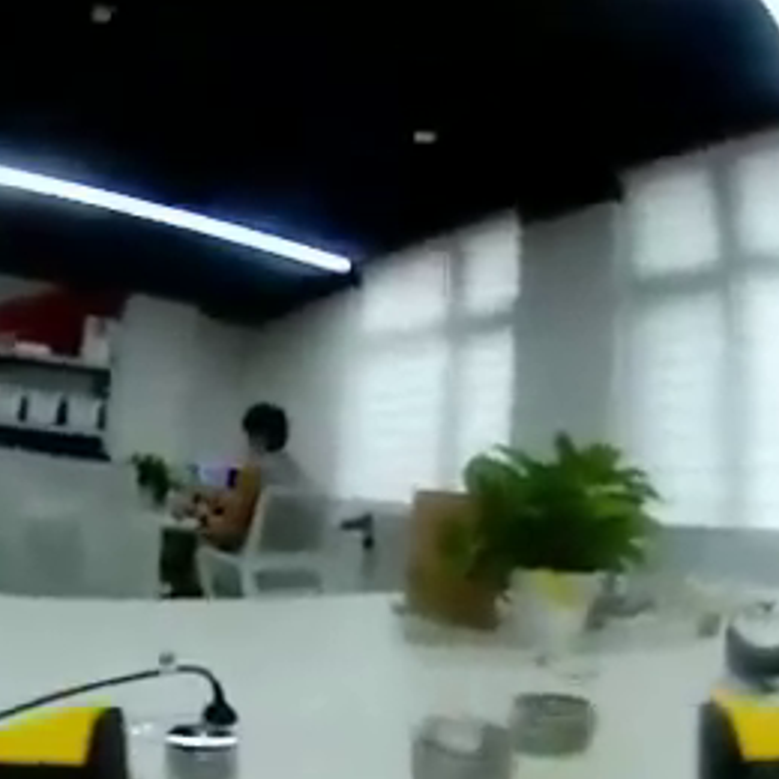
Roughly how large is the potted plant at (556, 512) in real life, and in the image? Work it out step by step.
Physical span ≈ 31.8 cm
Edges: (493, 584), (614, 448)
Span in the image = √((614 - 493)² + (584 - 448)²) = 182 px
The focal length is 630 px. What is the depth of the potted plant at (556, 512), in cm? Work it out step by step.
Depth = focal length × physical span / span in the image = 630 × 31.8 / 182 = 110.1 cm
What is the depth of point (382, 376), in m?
4.29
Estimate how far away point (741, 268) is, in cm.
239.9
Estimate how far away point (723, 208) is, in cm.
247.3
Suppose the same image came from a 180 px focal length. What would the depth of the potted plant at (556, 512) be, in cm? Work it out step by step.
Depth = focal length × physical span / span in the image = 180 × 31.8 / 182 = 31.5 cm
